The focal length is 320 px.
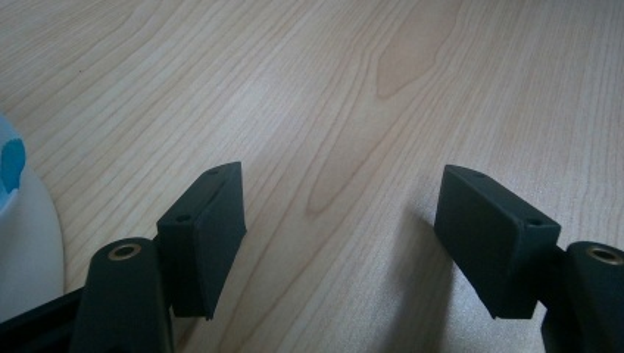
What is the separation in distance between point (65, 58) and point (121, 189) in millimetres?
79

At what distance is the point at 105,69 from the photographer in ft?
0.465

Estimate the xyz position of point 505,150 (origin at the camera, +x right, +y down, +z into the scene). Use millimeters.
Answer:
(76, -10, 124)

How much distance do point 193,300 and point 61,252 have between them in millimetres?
61

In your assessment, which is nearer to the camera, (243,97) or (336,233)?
(336,233)

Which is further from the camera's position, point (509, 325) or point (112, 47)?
point (112, 47)

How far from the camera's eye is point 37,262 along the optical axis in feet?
0.285

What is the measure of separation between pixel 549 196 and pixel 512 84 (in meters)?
0.055

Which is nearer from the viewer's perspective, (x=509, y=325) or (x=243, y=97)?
(x=509, y=325)

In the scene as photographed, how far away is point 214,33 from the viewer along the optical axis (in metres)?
0.154

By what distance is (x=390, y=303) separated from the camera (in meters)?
0.097

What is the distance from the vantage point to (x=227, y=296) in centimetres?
9.8

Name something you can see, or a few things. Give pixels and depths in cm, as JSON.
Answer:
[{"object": "worktop", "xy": [353, 88], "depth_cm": 13.8}]

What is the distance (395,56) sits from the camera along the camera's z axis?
14.8 centimetres

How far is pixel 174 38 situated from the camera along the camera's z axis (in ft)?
0.498

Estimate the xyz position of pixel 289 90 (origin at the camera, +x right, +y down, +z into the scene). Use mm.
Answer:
(-9, -37, 137)

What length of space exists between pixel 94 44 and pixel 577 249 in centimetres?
19.2

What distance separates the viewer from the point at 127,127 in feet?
0.417
